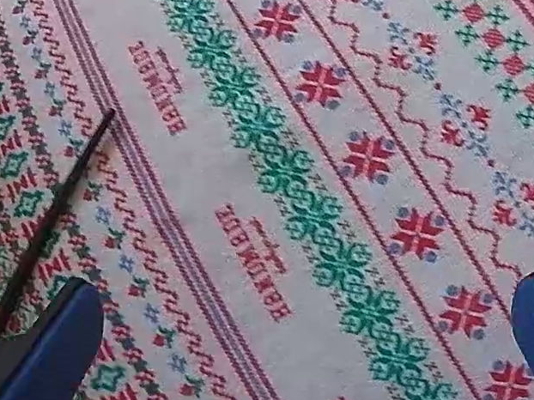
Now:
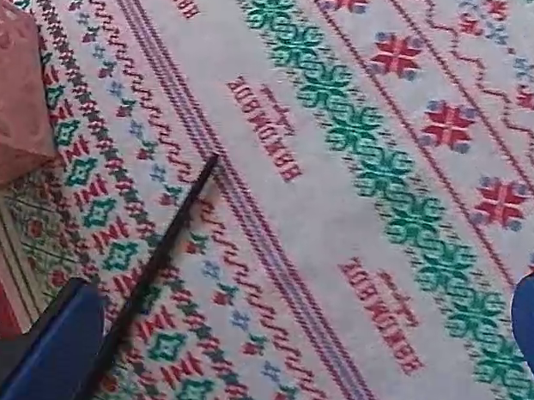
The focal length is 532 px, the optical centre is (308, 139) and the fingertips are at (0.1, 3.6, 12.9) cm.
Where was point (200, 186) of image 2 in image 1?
[98, 138]
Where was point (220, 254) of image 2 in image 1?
[111, 201]
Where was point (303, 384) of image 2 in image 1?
[180, 327]
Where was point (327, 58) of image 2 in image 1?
[216, 24]
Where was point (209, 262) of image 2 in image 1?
[102, 208]
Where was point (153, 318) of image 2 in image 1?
[52, 260]
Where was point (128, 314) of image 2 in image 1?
[31, 257]
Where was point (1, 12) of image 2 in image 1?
out of view
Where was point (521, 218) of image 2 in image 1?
[388, 172]
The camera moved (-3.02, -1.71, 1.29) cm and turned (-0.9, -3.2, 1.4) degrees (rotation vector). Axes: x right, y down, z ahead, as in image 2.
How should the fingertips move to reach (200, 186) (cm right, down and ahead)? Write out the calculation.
In image 1: (98, 138)
Lens distortion: too large to triangulate
Estimated depth ≈ 17.2 cm
Right of the camera = (x − centre x) × depth ÷ focal length = (200 − 308) × 17.2 ÷ 532 = -3.5 cm
Down from the camera = (y − centre y) × depth ÷ focal length = (186 − 139) × 17.2 ÷ 532 = 1.5 cm
From the fingertips = (right, down, depth) − fingertips = (-3.5, 1.5, 17.2) − (0.1, 3.6, 12.9) = (-3.6, -2.1, 4.3) cm
Between the fingers? no
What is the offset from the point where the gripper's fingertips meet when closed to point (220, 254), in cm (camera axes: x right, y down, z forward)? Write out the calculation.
In image 1: (111, 201)
Lens distortion: too large to triangulate
Estimated depth ≈ 17.0 cm
Right of the camera ≈ -2.9 cm
Down from the camera ≈ 3.8 cm
From the fingertips = (right, down, depth) − fingertips = (-2.9, 3.8, 17.0) − (0.1, 3.6, 12.9) = (-3.0, 0.2, 4.1) cm
Between the fingers? no
